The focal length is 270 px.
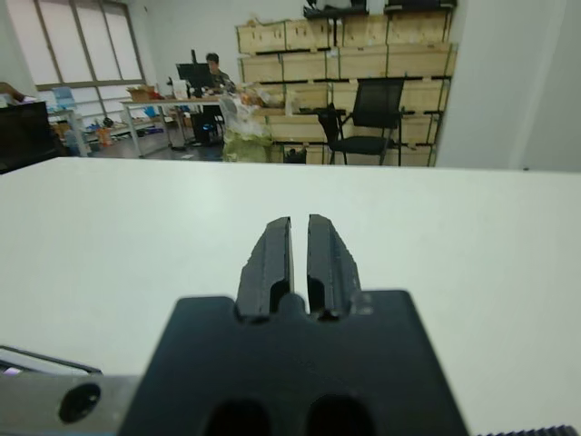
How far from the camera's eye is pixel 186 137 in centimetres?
412.0

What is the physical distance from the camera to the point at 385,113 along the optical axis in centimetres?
220.6

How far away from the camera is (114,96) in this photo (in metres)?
4.400

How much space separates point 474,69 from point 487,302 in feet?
8.165

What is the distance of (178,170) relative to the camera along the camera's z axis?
1.984 ft

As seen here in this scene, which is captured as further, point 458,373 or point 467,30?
point 467,30

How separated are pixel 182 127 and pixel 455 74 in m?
3.767

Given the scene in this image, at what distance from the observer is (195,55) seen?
4.065 meters

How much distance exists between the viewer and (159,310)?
23.6 centimetres

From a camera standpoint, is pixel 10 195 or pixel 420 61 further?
pixel 420 61

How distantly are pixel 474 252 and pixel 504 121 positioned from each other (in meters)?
2.381

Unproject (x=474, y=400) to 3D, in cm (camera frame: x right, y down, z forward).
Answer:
(10.7, 10.3, 16.4)

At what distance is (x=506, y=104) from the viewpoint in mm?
1991

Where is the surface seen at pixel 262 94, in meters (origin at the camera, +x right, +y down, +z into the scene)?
(-0.376, -1.407, 2.717)

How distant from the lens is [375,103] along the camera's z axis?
2221 millimetres

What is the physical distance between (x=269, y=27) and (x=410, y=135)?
1683 mm

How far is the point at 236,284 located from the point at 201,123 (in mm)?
4188

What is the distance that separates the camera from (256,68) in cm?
274.0

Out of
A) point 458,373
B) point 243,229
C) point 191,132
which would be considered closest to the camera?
point 458,373

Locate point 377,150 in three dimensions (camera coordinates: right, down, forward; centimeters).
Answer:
(59.7, -64.3, 208.4)

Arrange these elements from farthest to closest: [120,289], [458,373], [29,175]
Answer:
1. [29,175]
2. [120,289]
3. [458,373]

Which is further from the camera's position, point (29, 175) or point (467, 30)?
point (467, 30)

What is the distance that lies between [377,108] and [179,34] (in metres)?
3.612
